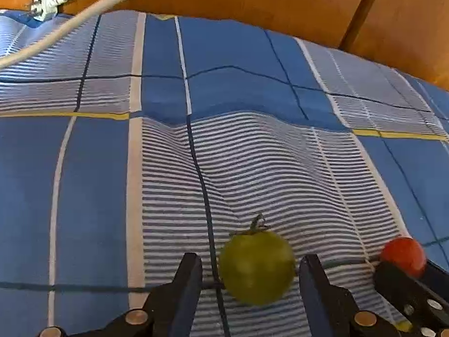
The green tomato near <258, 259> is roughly thirty-two millimetres across.
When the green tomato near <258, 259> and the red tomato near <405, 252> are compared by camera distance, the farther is the red tomato.
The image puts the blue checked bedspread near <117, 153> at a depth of one hundred forty-seven millimetres.
